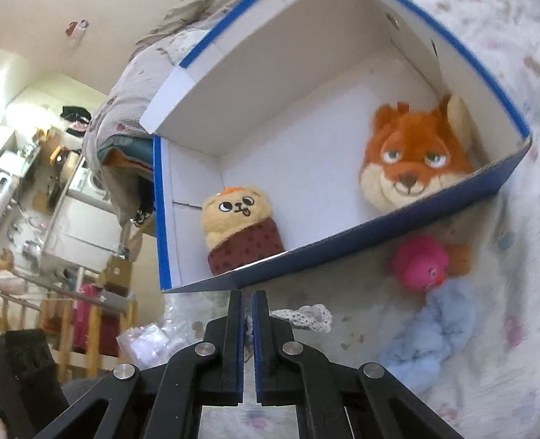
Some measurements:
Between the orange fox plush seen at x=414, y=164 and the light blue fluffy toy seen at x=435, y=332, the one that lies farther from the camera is the orange fox plush.
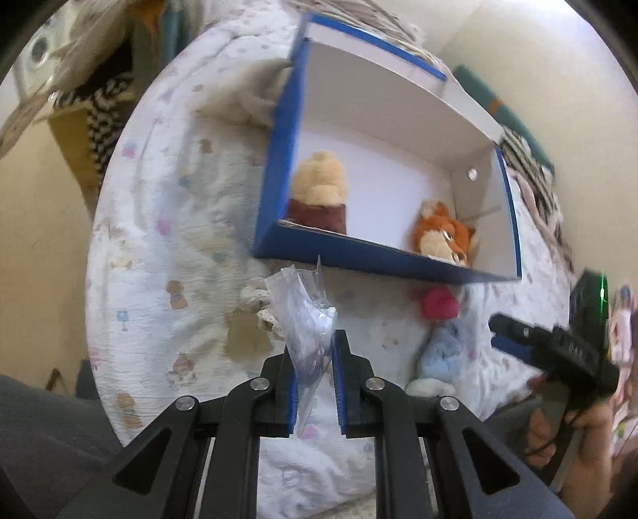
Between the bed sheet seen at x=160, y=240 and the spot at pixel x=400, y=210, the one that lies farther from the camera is the spot at pixel x=400, y=210.
